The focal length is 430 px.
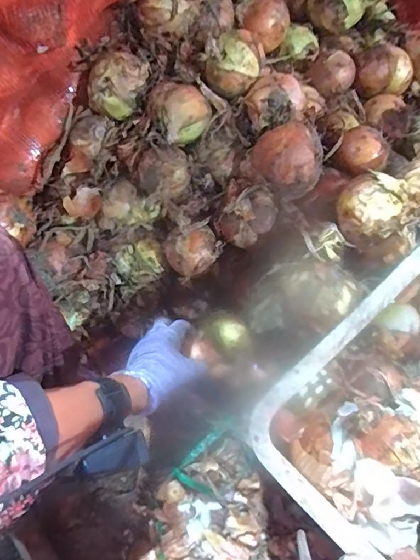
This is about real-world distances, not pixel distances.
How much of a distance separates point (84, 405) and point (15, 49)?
407 mm

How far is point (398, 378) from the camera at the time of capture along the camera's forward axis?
49.1cm

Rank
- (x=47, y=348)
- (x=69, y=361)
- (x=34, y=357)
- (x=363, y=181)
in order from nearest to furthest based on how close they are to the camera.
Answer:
(x=34, y=357)
(x=47, y=348)
(x=363, y=181)
(x=69, y=361)

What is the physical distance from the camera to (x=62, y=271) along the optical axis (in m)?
0.570

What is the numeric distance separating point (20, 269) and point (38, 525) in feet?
1.441

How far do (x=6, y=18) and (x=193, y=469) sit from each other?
0.566m

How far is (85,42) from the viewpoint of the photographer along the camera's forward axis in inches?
22.91

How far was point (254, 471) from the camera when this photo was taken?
23.33 inches

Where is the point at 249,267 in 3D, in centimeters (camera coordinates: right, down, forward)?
(5.2, -1.7, 57.2)

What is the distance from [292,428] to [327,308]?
0.128 metres

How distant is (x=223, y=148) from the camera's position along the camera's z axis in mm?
558

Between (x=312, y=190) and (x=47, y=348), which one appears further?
(x=312, y=190)

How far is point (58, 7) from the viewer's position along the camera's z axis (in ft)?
1.438

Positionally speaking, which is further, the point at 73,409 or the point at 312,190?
the point at 312,190

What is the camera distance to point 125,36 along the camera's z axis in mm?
620

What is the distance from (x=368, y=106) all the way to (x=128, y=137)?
13.63 inches

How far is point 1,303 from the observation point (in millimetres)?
306

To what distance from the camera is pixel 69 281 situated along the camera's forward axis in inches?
22.73

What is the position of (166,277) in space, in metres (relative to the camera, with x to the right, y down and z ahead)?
(-0.061, -0.003, 0.602)

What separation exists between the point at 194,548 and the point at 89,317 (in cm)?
34.6

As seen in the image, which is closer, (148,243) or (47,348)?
(47,348)

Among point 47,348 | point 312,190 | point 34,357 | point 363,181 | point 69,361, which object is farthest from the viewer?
point 69,361

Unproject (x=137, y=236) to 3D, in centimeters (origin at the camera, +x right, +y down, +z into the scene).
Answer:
(-10.1, -6.1, 60.0)
